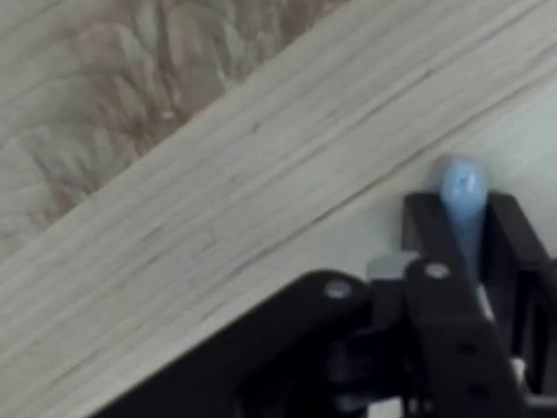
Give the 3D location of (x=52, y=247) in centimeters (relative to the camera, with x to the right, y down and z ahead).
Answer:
(-5.4, 0.9, 17.7)

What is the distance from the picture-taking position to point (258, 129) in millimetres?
163

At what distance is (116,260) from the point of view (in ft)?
0.58

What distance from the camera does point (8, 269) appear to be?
7.09 inches

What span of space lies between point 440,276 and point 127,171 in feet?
0.26

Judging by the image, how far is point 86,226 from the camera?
0.572 feet

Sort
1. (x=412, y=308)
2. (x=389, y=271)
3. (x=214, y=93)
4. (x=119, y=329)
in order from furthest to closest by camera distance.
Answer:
(x=119, y=329) → (x=214, y=93) → (x=389, y=271) → (x=412, y=308)

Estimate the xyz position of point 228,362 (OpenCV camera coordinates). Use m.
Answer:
(-0.007, 0.022, 0.103)

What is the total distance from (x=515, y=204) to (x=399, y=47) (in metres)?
0.04

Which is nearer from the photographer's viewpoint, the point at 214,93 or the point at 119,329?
the point at 214,93

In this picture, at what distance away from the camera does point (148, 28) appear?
15.5cm

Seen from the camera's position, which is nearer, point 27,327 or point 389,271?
point 389,271

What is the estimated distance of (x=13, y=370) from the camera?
0.19 m

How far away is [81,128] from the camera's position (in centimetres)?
16.5

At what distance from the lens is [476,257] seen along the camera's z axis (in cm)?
16.4

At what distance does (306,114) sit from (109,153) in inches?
1.83

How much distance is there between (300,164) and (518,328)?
6.1 centimetres

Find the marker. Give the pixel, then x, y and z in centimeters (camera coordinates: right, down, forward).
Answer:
(462, 180), at (4.2, -0.7, 15.9)
